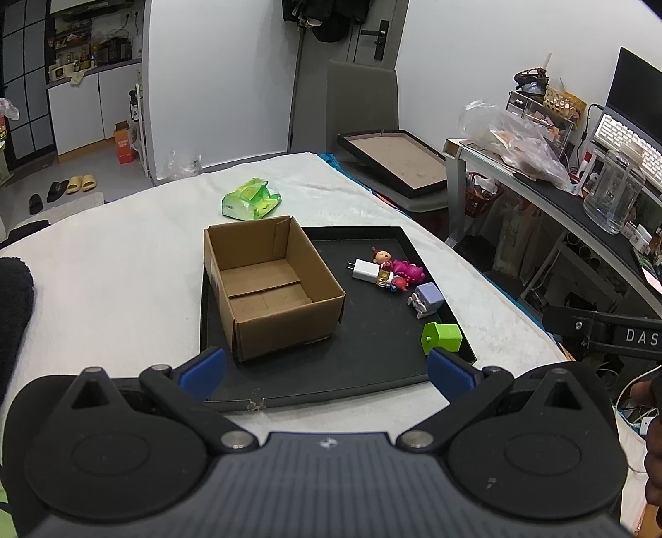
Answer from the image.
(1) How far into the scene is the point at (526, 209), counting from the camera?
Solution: About 0.784 meters.
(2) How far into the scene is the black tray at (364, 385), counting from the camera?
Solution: About 0.375 meters.
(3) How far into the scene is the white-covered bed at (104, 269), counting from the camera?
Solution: About 0.498 meters.
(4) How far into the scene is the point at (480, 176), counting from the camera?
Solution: About 0.954 meters.
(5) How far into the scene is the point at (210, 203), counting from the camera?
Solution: About 0.704 meters.
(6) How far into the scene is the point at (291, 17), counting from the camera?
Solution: About 1.147 meters.
